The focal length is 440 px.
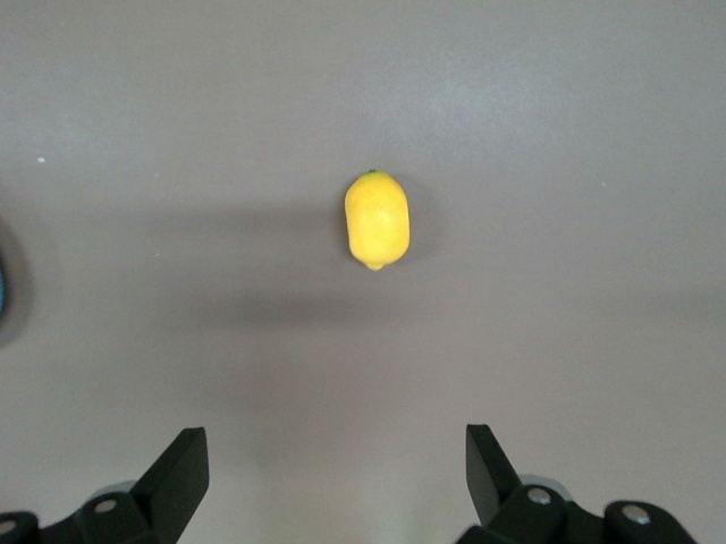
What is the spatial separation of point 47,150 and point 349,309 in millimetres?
348

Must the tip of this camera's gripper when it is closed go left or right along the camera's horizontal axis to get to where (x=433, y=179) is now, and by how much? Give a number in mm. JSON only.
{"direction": "right", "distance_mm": 78}

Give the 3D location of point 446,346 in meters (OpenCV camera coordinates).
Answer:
(0.088, 0.079, 0.480)

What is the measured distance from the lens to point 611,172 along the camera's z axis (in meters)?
0.424

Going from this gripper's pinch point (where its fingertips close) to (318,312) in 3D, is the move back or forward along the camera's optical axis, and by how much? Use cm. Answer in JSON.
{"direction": "forward", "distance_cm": 31.2}

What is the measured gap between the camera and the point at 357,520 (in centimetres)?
55.1

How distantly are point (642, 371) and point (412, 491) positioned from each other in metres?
0.300

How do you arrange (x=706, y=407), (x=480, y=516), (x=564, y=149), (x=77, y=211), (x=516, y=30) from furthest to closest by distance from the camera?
(x=706, y=407)
(x=77, y=211)
(x=564, y=149)
(x=516, y=30)
(x=480, y=516)

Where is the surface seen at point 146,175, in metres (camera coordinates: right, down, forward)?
(-0.222, -0.100, 0.442)

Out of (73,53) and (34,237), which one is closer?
(73,53)

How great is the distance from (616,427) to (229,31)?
1.920 feet

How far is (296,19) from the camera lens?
39.8cm

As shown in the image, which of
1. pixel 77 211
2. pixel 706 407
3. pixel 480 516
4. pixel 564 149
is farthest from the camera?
pixel 706 407

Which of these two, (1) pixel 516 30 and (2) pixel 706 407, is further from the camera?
(2) pixel 706 407

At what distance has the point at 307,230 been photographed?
452 mm

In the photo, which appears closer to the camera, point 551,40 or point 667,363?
point 551,40

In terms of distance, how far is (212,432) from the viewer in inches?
20.59

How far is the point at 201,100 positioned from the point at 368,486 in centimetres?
47.3

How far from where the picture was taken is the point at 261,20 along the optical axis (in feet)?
1.312

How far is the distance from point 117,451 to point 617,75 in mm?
686

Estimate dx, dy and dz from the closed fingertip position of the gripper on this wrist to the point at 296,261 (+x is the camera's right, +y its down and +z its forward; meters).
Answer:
(-0.062, -0.073, 0.297)

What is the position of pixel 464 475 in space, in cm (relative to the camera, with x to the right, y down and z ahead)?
(11.9, 24.4, 52.7)

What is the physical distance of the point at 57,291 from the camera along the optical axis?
18.90 inches

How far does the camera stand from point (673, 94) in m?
0.403

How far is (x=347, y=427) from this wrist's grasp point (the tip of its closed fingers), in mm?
370

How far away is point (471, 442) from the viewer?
0.461ft

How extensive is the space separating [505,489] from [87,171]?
48.6cm
